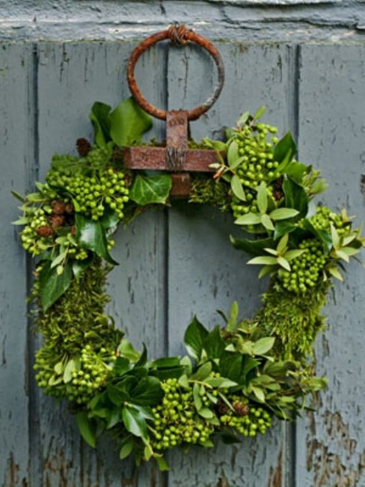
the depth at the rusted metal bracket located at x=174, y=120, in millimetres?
1580 millimetres from the camera.
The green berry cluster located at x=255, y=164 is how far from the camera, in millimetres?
1564 millimetres from the camera.
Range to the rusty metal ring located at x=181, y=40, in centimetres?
It's about 158.9 centimetres away.
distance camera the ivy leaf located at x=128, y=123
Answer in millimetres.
The depth is 1591 millimetres.
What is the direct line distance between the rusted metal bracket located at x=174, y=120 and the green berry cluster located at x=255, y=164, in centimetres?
Looks like 10.4 centimetres.
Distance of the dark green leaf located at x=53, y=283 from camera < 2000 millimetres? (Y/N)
Y
